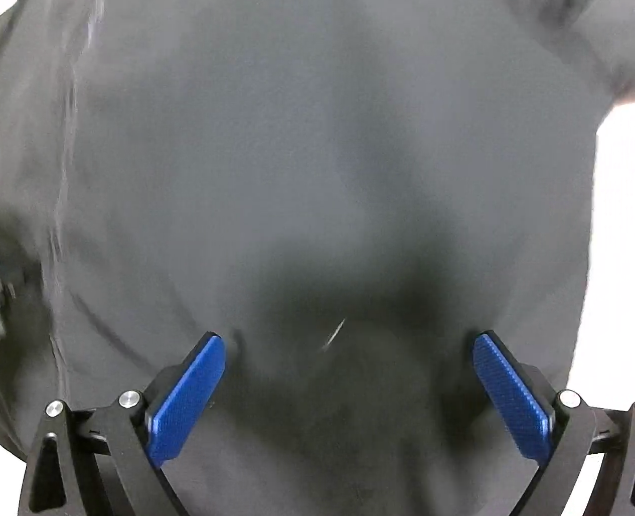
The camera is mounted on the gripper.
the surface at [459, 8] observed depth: 179 mm
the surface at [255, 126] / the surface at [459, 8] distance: 207 mm
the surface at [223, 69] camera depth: 215 mm
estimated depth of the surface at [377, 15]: 191 mm
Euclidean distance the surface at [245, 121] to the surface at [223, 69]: 58 mm
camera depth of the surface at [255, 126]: 217 mm
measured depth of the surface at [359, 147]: 209 mm
